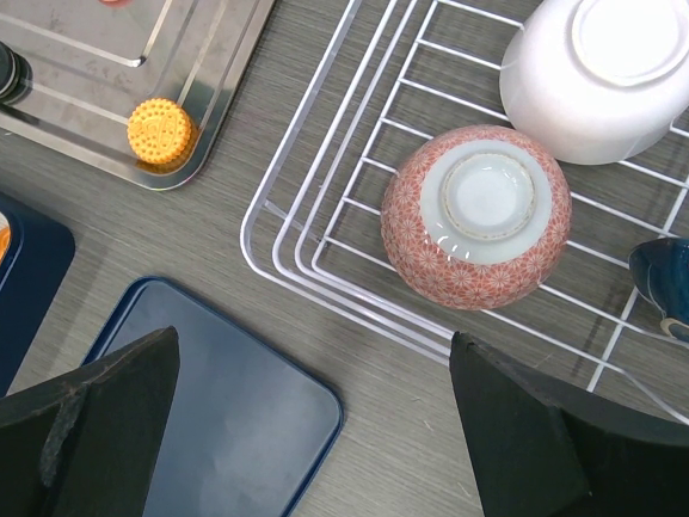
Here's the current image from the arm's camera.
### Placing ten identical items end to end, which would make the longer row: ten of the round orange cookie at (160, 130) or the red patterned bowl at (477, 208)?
The red patterned bowl

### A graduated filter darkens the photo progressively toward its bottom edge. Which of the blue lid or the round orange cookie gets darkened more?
The blue lid

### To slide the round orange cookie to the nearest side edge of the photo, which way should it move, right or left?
Left

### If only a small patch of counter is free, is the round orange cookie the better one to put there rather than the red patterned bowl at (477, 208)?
Yes

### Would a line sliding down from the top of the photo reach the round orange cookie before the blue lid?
Yes

